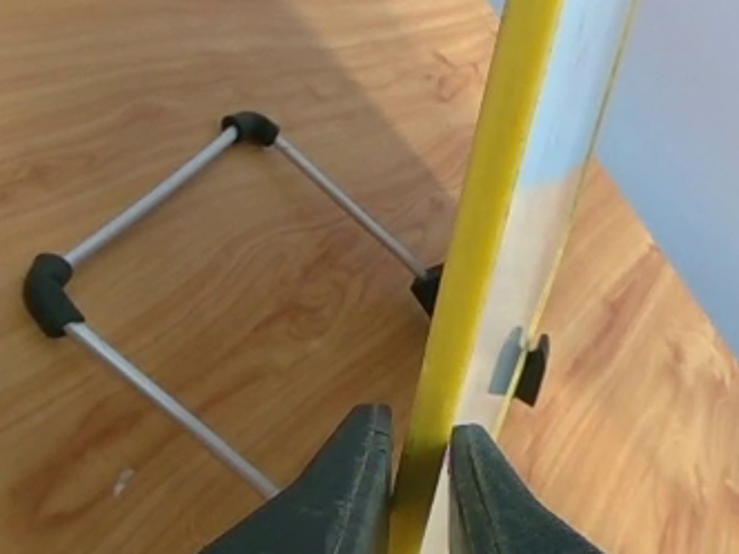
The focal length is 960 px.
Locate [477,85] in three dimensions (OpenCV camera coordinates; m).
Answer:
(0.067, -0.118, 0.597)

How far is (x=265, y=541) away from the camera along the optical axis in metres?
0.092

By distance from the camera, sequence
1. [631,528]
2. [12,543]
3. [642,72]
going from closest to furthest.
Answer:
[12,543] < [631,528] < [642,72]

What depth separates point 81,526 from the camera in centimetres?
24.5

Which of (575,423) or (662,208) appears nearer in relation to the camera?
(575,423)

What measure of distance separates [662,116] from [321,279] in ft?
1.496

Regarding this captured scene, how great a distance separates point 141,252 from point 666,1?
21.11 inches

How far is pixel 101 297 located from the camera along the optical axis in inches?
11.41

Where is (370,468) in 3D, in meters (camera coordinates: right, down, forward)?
(0.000, 0.024, 0.118)

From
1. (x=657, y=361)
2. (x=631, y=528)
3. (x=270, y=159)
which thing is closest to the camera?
(x=270, y=159)

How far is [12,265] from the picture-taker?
0.272 m

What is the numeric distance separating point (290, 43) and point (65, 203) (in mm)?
184

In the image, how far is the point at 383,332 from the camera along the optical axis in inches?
15.25

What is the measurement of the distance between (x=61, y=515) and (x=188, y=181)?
0.141 m

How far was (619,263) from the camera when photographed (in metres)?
0.621

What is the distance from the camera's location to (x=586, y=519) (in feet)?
1.395

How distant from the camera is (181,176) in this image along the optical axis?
13.57 inches

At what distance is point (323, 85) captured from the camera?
455 mm

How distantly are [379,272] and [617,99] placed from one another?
415 millimetres

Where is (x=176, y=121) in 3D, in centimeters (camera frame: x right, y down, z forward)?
(-7.0, -5.7, 36.1)

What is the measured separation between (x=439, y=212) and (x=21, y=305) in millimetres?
250

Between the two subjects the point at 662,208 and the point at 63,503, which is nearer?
the point at 63,503

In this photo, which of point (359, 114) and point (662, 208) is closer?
point (359, 114)
